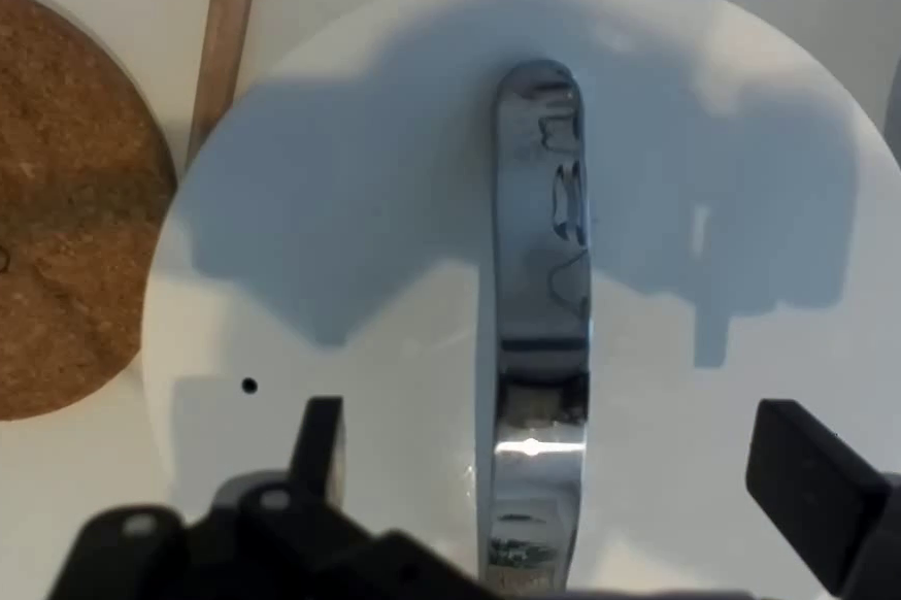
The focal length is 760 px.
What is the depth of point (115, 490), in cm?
34.3
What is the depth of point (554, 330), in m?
0.165
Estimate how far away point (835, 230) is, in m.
0.186
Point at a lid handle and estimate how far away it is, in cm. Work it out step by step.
Pixel: (540, 300)
Endpoints: (493, 326), (588, 327)
Span in pixels = sqrt((588 - 493)**2 + (327 - 326)**2) = 95 px
Physical span ~ 2.1 cm
Distance = focal length * physical span / span in pixels = 760 * 2.1 / 95 = 16.8 cm
